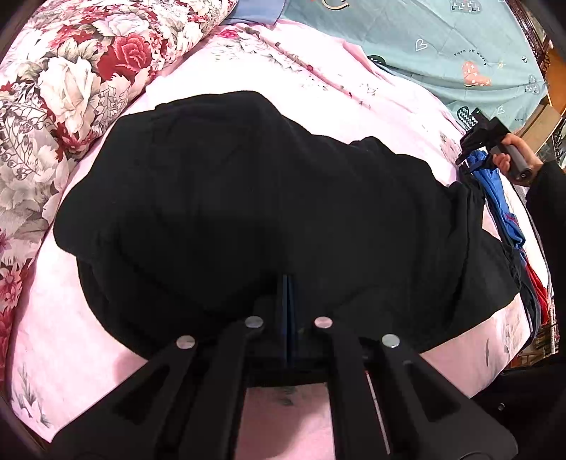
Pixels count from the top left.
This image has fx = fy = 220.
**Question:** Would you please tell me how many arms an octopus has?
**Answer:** An octopus has eight arms.

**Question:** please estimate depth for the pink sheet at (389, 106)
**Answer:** The depth is 15.3 inches.

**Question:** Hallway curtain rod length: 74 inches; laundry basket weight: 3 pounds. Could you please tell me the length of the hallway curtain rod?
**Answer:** 74 inches

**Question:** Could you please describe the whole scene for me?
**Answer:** A large piece of black fabric lies loosely spread over a pale pink bed sheet, with a red and white floral pillow or bedding at the left and a teal patterned fabric at the top. Dark gripper jaws reach in from the bottom edge, and at the right a hand in a dark sleeve holds a black device near some blue and red material.

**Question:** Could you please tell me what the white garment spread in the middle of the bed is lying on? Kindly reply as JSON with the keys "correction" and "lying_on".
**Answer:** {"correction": "The fabric in the middle is black, not white.", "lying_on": "a pale pink sheet with a floral print"}

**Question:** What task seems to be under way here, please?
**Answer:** Handling or folding black fabric

